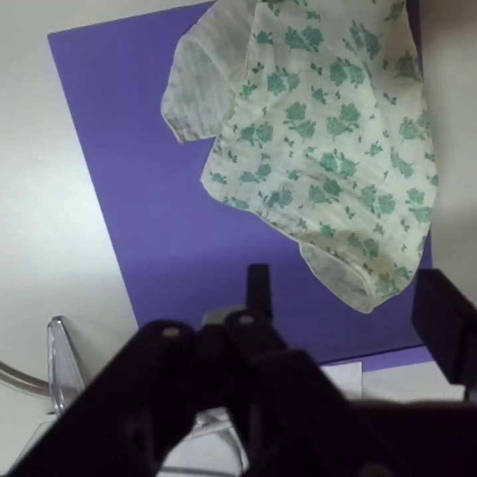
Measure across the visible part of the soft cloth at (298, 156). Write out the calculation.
True size ≈ 16.0 cm
Edge pixels: (208, 156), (434, 156)
Size in pixels = 434 − 208 = 226 px
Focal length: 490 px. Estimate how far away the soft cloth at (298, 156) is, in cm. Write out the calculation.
Distance from the camera = focal length × true size ÷ size in pixels = 490 × 16.0 ÷ 226 = 34.7 cm
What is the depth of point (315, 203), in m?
0.351
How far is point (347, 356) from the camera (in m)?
0.446
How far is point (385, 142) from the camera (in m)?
0.337
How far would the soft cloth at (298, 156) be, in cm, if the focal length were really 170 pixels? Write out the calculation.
Distance from the camera = focal length × true size ÷ size in pixels = 170 × 16.0 ÷ 226 = 12.0 cm
